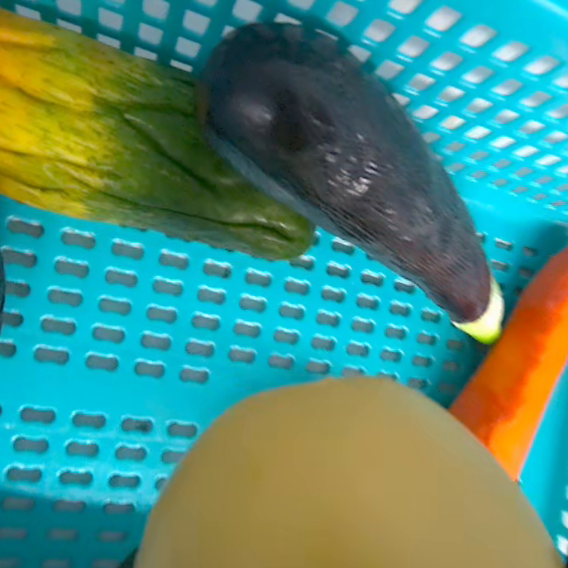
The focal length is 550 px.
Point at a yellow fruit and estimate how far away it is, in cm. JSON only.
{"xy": [347, 560], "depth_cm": 6.9}
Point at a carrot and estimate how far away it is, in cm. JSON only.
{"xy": [502, 405], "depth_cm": 21.8}
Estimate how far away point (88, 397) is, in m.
0.185
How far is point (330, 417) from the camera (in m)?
0.081
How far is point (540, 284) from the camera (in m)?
0.242
